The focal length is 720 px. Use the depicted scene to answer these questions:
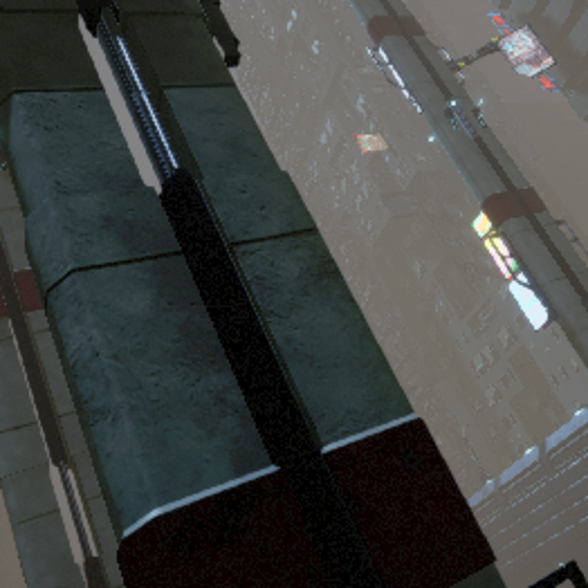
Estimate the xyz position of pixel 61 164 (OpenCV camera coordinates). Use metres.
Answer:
(-1.68, -0.98, 5.71)

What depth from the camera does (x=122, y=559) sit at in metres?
4.58

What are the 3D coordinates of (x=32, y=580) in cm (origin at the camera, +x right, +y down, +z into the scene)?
(-447, 506, 1390)

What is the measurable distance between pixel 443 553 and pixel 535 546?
44531 millimetres

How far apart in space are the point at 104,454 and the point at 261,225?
6.89 ft

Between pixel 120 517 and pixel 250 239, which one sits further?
pixel 250 239

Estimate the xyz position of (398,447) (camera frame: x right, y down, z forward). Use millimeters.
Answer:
(757, 1069, 4996)

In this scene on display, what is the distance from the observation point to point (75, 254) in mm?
5243

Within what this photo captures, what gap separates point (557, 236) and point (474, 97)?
177 ft

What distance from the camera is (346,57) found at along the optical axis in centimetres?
7727

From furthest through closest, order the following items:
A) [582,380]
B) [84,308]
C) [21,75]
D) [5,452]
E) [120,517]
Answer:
[582,380] > [5,452] > [21,75] > [84,308] > [120,517]

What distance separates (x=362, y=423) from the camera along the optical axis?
5.07 meters

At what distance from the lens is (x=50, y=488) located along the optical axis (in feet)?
48.5

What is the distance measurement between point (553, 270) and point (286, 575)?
64.5ft

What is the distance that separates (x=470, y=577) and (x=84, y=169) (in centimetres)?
405

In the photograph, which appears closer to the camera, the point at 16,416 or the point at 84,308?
the point at 84,308

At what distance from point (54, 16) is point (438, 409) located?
67168 mm

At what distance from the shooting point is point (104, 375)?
15.9 ft

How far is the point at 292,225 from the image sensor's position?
5922mm

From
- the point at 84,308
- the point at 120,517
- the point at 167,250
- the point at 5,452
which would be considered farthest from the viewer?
the point at 5,452

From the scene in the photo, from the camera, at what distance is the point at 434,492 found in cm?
488

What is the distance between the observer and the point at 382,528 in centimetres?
465

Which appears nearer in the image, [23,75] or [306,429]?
[306,429]
